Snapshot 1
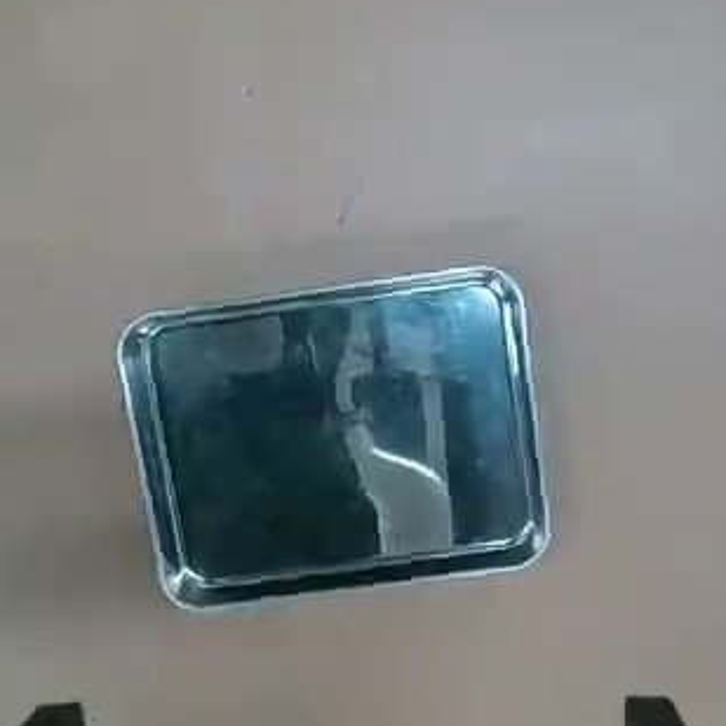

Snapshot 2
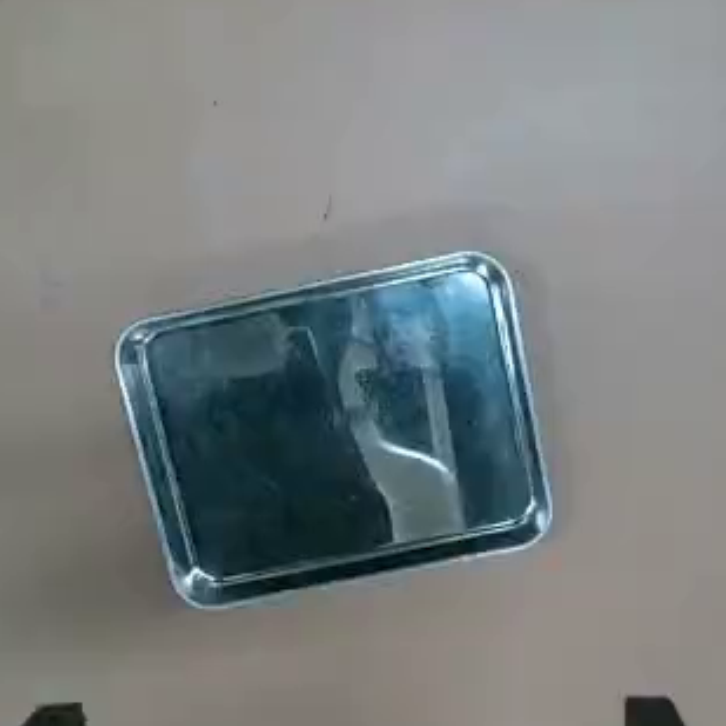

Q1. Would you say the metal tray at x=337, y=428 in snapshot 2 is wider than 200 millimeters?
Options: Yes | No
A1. Yes

